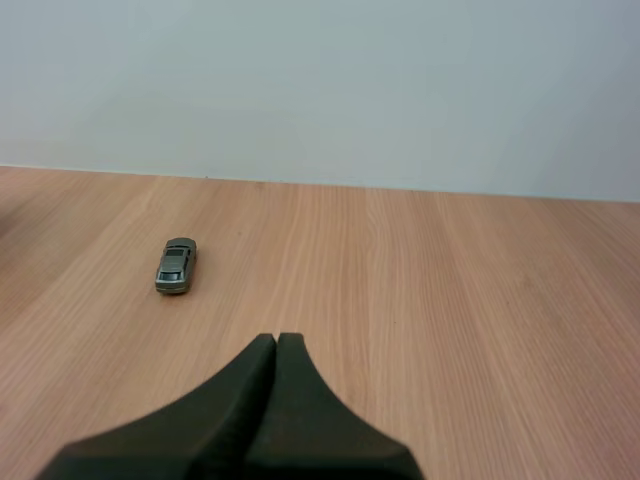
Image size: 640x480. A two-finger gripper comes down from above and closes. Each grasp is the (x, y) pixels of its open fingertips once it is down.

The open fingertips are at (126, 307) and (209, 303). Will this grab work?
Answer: No

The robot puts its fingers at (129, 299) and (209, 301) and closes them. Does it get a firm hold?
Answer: No

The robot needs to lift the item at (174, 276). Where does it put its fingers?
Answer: [[151, 269], [207, 266]]

